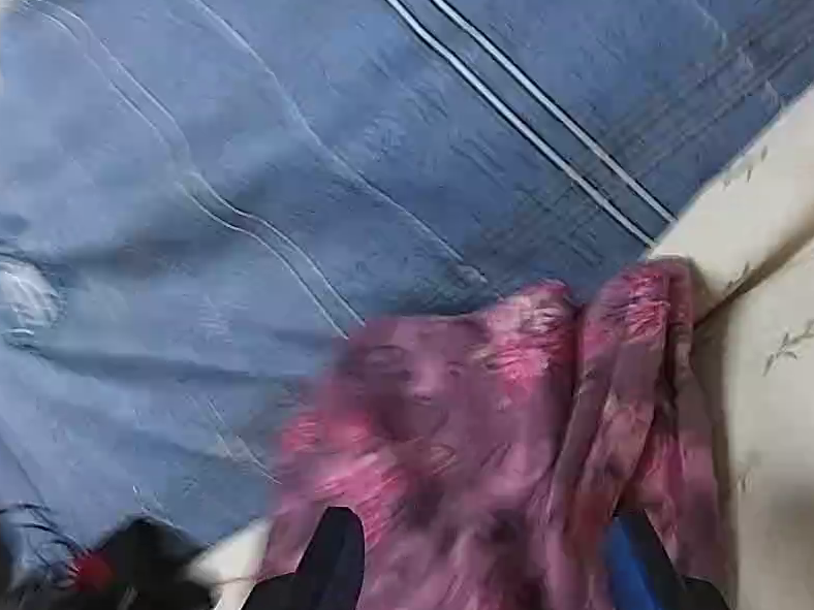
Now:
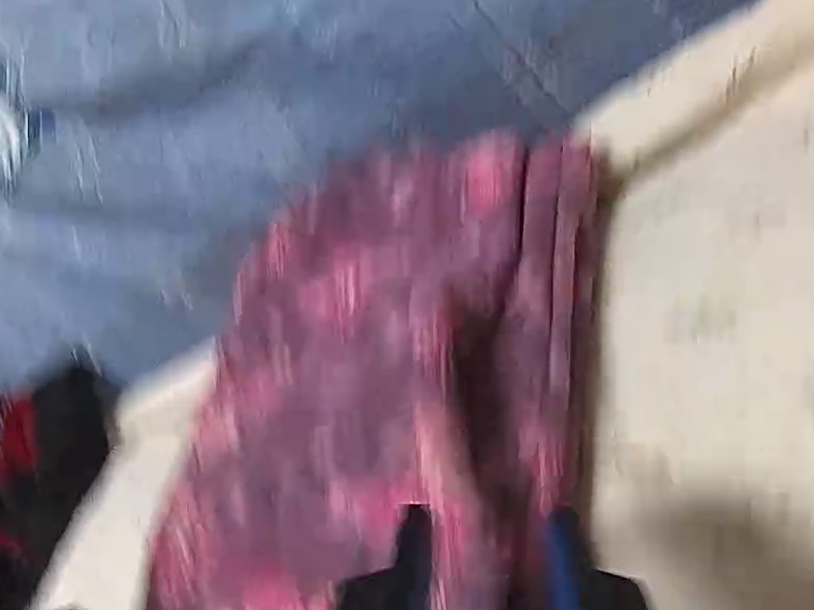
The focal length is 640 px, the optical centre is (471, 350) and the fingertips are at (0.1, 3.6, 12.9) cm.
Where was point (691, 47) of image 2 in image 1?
[795, 120]
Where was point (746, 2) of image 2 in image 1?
out of view
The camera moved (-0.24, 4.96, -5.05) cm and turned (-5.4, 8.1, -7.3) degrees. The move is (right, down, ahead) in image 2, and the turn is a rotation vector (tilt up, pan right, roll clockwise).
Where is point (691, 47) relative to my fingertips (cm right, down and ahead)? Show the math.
In image 1: (795, 120)
Lens distortion: too large to triangulate
Depth by eye ≈ 26.7 cm
Right of the camera ≈ 10.4 cm
Down from the camera ≈ -14.4 cm
From the fingertips = (right, down, depth) - fingertips = (10.4, -14.4, 26.7) - (0.1, 3.6, 12.9) = (10.3, -18.0, 13.8) cm
Would closing now pinch that exact spot? no
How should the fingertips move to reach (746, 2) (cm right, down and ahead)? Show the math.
In image 1: out of view, so can't triangulate
Depth by eye ≈ 25.1 cm
Right of the camera ≈ 13.0 cm
Down from the camera ≈ -16.5 cm
From the fingertips = (right, down, depth) - fingertips = (13.0, -16.5, 25.1) - (0.1, 3.6, 12.9) = (12.9, -20.1, 12.2) cm
Would closing now pinch that exact spot? no
